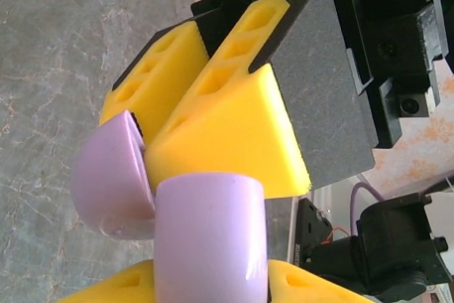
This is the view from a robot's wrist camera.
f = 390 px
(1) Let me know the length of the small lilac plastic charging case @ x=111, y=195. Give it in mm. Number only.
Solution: 29
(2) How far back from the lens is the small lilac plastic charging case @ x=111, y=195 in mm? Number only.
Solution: 93
